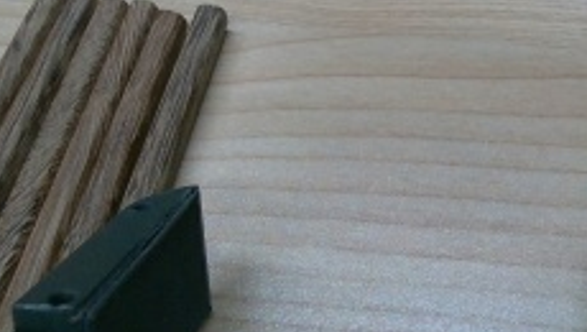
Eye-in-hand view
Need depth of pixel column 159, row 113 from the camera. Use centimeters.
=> 12.0 cm, roughly.
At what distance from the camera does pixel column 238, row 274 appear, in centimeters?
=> The depth is 10.7 cm.
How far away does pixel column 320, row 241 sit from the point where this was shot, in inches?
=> Around 4.3 in.
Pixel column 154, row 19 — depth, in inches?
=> Estimated at 5.3 in.
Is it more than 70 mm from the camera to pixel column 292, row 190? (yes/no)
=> yes
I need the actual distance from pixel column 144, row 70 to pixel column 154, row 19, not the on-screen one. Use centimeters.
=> Straight line: 1.6 cm.
